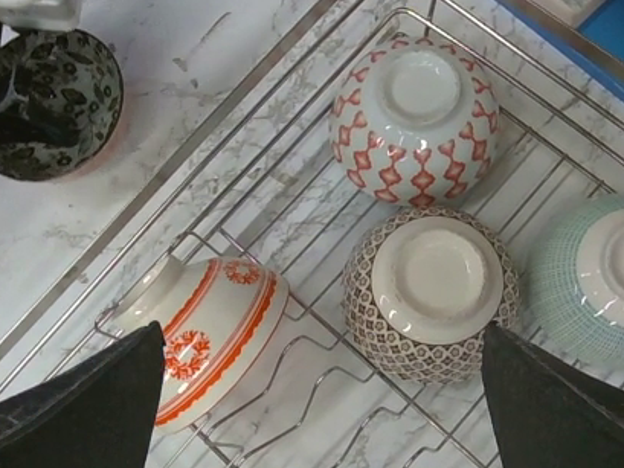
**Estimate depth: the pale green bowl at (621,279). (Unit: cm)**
31.9 centimetres.

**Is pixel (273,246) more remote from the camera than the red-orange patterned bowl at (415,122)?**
Yes.

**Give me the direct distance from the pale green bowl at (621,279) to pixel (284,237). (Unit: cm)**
22.4 centimetres.

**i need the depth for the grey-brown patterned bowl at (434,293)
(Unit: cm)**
32.6 centimetres.

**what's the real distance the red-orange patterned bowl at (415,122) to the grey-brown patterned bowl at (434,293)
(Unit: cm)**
10.4 centimetres.

